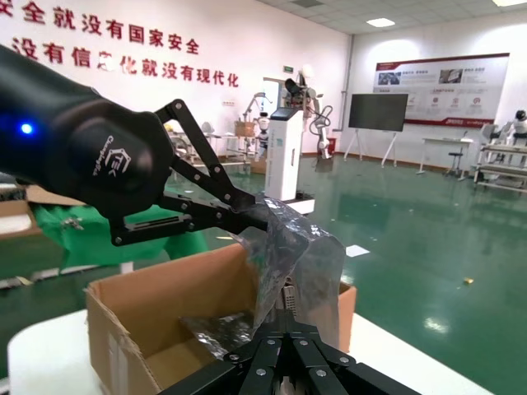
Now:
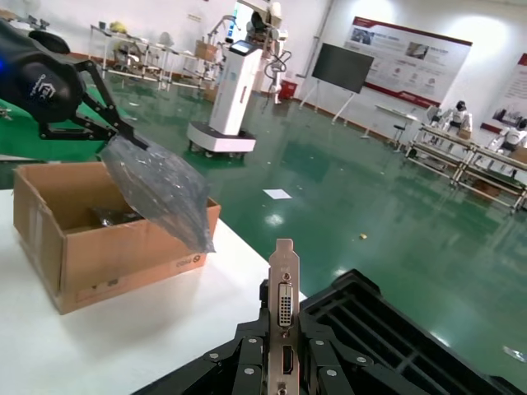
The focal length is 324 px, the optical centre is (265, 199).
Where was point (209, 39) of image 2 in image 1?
[245, 118]
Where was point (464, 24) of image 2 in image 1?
[493, 38]
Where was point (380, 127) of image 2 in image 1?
[433, 159]
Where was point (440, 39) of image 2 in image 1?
[473, 58]
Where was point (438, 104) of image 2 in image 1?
[491, 120]
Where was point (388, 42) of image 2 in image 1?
[417, 76]
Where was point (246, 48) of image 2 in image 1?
[287, 113]
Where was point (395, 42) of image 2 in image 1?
[425, 74]
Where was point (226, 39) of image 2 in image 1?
[261, 114]
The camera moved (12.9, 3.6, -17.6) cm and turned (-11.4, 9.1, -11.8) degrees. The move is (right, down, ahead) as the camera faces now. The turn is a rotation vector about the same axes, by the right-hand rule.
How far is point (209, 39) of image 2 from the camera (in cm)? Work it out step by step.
Same point in image 1: (245, 118)
Lens distortion: small
Without the rotation = (245, 118) rotated by (11.4, -9.1, 11.8) degrees = (215, 35)
Parallax in x = 215 - 209 = 6 px, too small to triangulate
Estimated depth ≈ 610.0 cm
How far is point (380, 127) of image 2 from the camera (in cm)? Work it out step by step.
Same point in image 1: (433, 159)
Lens distortion: small
Without the rotation = (433, 159) rotated by (11.4, -9.1, 11.8) degrees = (388, 126)
Parallax in x = 388 - 380 = 8 px, too small to triangulate
Estimated depth ≈ 667.0 cm
